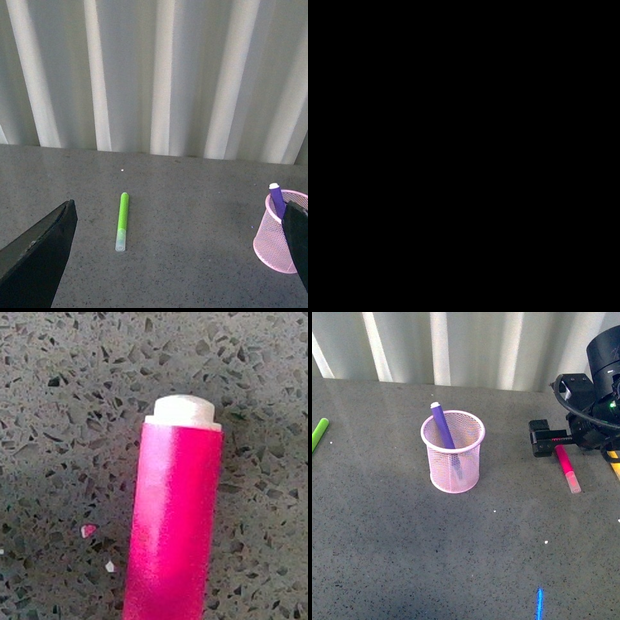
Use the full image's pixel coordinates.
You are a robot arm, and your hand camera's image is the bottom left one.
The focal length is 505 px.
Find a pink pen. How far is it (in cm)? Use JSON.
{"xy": [169, 563], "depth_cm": 8.9}
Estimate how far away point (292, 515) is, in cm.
10.1
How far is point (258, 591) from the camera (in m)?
0.101
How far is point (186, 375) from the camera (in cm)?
10.4
